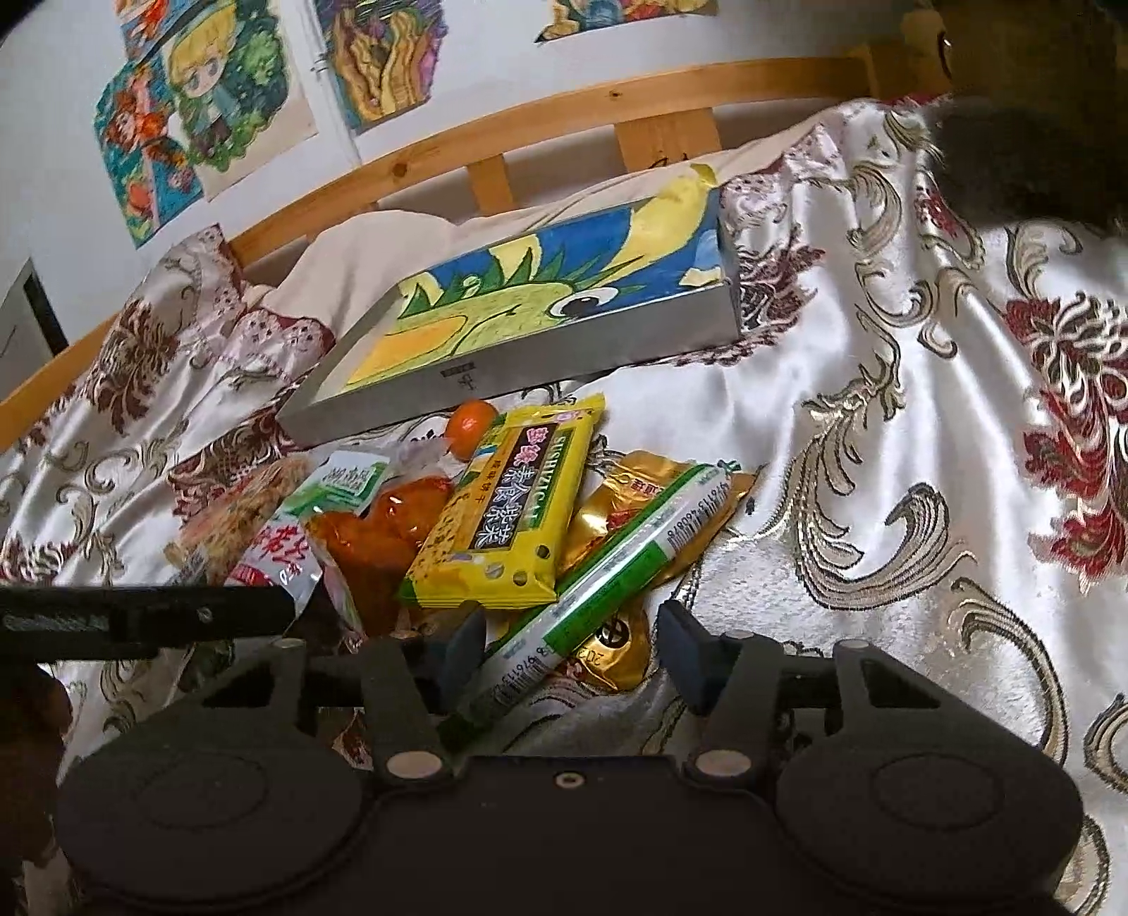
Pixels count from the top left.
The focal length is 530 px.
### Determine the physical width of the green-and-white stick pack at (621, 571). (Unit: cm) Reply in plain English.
Somewhere near 1.5 centimetres.

